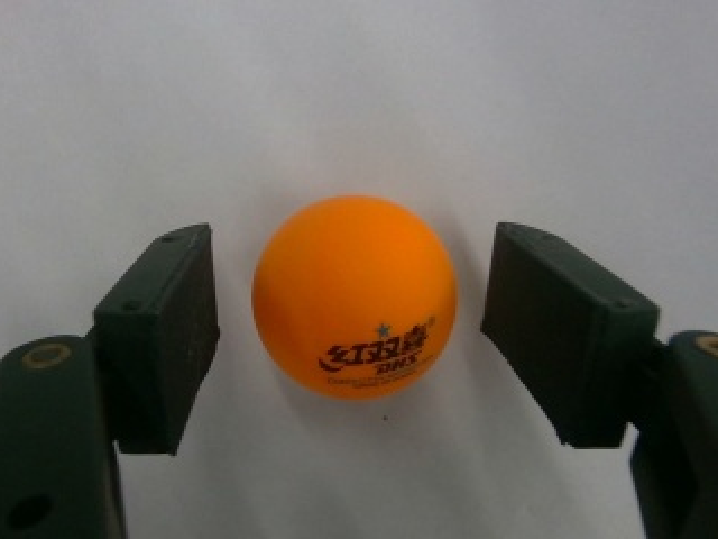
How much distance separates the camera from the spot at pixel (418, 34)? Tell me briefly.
Roughly 117 mm from the viewpoint.
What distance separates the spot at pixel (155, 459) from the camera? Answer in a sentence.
It's about 116 mm away.
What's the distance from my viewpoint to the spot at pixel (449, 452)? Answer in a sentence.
The camera is 119 mm from the spot at pixel (449, 452).
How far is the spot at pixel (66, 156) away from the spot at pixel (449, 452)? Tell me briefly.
Approximately 118 mm.
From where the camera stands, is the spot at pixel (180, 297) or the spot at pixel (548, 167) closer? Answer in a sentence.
That's the spot at pixel (180, 297).
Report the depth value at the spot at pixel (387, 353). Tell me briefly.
81 mm.
